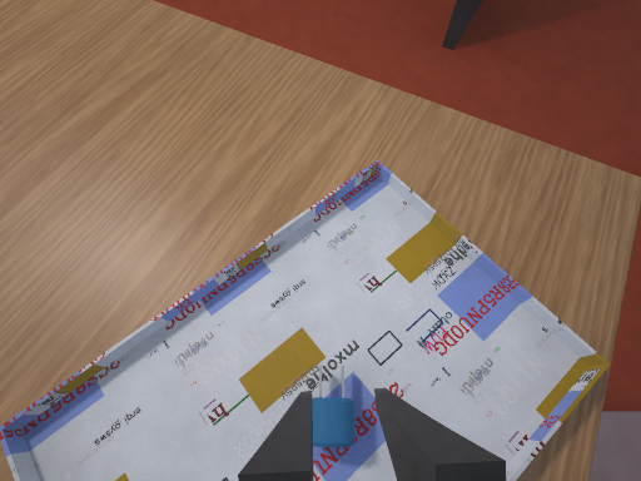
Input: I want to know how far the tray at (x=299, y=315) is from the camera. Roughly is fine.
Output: roughly 23 cm
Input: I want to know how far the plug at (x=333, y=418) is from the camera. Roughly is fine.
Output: roughly 18 cm
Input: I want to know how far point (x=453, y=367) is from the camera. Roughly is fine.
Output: roughly 21 cm
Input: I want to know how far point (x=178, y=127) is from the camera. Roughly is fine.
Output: roughly 31 cm
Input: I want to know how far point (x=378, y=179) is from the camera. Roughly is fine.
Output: roughly 27 cm
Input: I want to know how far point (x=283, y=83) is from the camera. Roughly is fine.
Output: roughly 33 cm
